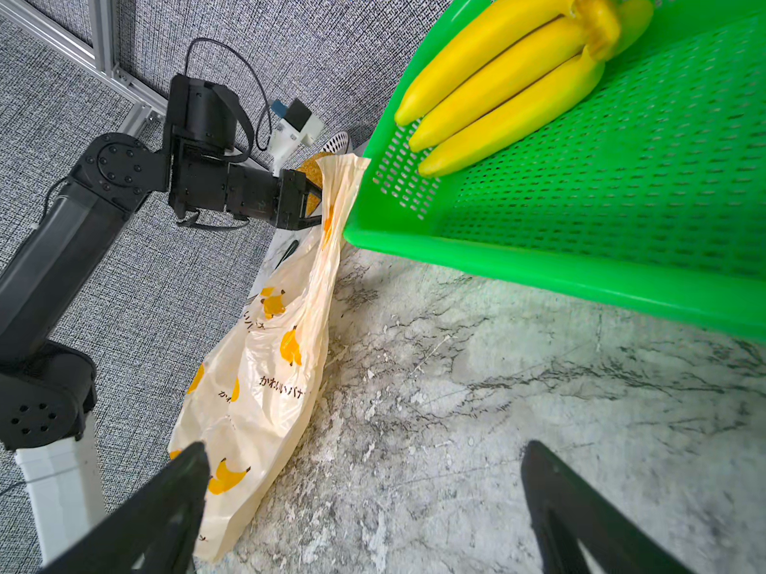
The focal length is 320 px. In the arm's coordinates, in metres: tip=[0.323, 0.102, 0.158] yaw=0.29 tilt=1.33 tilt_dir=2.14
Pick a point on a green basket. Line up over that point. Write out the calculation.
Green basket: at (663, 205)
Going straight down, the gripper lands at: (576, 525)
Offset right in the image ≈ 0.113 m
Offset up in the image ≈ 0.137 m
Image right, in the arm's axes = (cos(yaw), sin(yaw)) = (cos(0.29), sin(0.29)) = (0.958, 0.286)
Image up, in the arm's axes = (-sin(yaw), cos(yaw)) = (-0.286, 0.958)
Move = offset right · image right + offset up · image up = 0.113 · (0.958, 0.286) + 0.137 · (-0.286, 0.958) = (0.069, 0.164) m
Target = tip + move = (0.323, 0.102) + (0.069, 0.164) = (0.392, 0.266) m
Distance to move = √(0.069² + 0.164²) = 0.178 m
Lined up already (within 0.02 m)? 0.178 ≥ 0.02, so no
